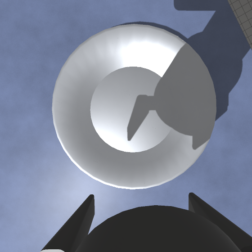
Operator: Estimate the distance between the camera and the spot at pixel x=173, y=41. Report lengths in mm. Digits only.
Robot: 184
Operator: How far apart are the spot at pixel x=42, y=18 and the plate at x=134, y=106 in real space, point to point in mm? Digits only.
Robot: 159
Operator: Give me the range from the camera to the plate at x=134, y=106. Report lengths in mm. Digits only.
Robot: 208
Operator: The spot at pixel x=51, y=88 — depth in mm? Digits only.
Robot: 214
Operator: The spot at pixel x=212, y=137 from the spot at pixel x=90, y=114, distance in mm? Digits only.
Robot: 160
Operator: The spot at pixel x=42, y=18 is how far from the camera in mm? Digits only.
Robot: 206
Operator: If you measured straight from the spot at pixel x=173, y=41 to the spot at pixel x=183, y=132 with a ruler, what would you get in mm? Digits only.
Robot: 106
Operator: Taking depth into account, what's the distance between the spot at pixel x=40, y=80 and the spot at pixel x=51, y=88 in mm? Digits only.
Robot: 17
